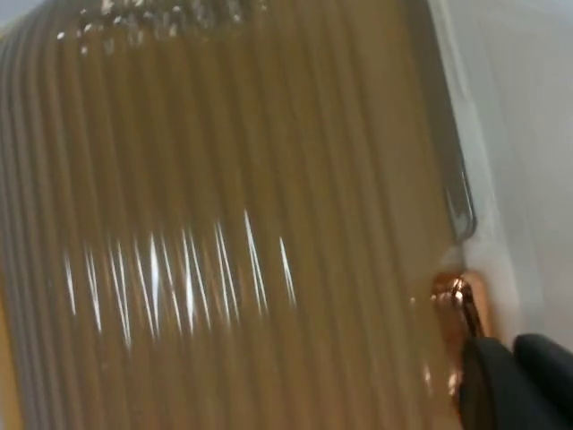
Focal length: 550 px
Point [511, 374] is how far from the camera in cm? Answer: Looks like 12.1cm.
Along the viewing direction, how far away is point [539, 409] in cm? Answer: 11.0cm or so.
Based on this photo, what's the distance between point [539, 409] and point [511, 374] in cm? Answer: roughly 1.3cm
